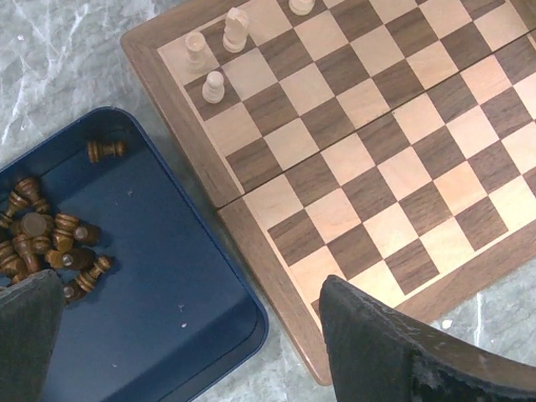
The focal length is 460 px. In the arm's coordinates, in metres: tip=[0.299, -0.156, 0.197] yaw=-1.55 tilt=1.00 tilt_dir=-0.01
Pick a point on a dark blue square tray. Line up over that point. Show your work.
Dark blue square tray: at (184, 319)
Where the gripper would land: (186, 279)
Error right in the image ~ -0.001 m
Error up in the image ~ -0.029 m
Image right, in the arm's axes = (cos(yaw), sin(yaw)) = (cos(-1.55), sin(-1.55)) = (0.021, -1.000)
Image up, in the arm's axes = (-sin(yaw), cos(yaw)) = (1.000, 0.021)
Move = error right * image right + error up * image up = -0.001 * (0.021, -1.000) + (-0.029) * (1.000, 0.021) = (-0.029, 0.000) m
Target = tip + move = (0.299, -0.156) + (-0.029, 0.000) = (0.270, -0.156) m
Distance to move = sqrt((-0.029)**2 + 0.000**2) = 0.029 m
Lined up before the move (within 0.02 m)? 0.029 >= 0.02, so no
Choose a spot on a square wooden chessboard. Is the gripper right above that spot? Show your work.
Square wooden chessboard: at (437, 182)
Where the gripper would land: (186, 279)
Error right in the image ~ 0.180 m
Error up in the image ~ 0.072 m
Image right, in the arm's axes = (cos(yaw), sin(yaw)) = (cos(-1.55), sin(-1.55)) = (0.021, -1.000)
Image up, in the arm's axes = (-sin(yaw), cos(yaw)) = (1.000, 0.021)
Move = error right * image right + error up * image up = 0.180 * (0.021, -1.000) + 0.072 * (1.000, 0.021) = (0.076, -0.178) m
Target = tip + move = (0.299, -0.156) + (0.076, -0.178) = (0.375, -0.334) m
Distance to move = sqrt(0.076**2 + (-0.178)**2) = 0.194 m
Lined up (within 0.02 m)? 0.194 >= 0.02, so no
